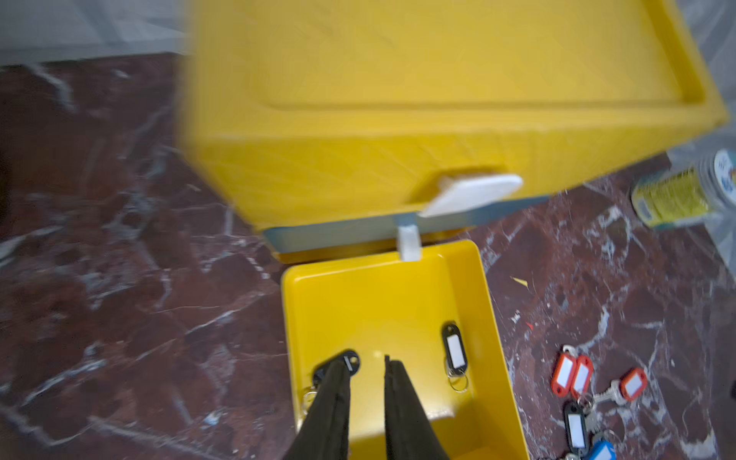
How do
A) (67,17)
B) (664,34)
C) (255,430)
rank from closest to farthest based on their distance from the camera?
(664,34) < (255,430) < (67,17)

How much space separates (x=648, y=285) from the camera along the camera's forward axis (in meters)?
0.368

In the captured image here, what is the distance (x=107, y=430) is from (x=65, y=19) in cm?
37.5

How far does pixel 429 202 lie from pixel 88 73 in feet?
1.237

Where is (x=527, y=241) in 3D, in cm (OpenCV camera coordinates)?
(21.3, 1.5, 34.0)

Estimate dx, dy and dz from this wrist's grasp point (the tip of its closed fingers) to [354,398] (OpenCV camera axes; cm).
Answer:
(-1.1, 10.4, 15.5)

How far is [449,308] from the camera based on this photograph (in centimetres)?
29.0

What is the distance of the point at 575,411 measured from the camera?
11.70 inches

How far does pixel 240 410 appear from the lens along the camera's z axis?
0.231 metres

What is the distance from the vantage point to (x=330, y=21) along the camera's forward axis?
0.072 metres

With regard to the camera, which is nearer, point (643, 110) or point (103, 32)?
point (643, 110)

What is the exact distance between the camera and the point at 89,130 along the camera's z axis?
10.07 inches

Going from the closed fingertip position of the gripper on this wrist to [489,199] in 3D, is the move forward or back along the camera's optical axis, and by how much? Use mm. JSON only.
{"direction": "forward", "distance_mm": 29}

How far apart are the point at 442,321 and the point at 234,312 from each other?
216 millimetres

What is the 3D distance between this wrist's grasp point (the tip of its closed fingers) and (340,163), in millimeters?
72

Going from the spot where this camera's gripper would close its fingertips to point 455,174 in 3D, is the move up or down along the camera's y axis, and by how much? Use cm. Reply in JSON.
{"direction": "up", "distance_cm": 7.0}

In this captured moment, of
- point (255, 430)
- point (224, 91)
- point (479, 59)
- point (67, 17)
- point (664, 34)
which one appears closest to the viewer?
point (224, 91)

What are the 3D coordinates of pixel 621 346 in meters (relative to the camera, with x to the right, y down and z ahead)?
(0.332, 0.143, 0.335)

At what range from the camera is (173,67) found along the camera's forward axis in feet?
0.946

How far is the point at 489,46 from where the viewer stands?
3.30 inches

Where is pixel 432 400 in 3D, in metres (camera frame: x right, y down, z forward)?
(0.068, 0.166, 0.266)

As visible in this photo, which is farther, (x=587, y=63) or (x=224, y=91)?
(x=587, y=63)

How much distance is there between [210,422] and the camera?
225 millimetres

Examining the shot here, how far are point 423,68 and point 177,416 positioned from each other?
0.302 m

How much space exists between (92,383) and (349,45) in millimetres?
313

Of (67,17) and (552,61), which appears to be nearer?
(552,61)

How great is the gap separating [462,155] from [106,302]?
1.014 ft
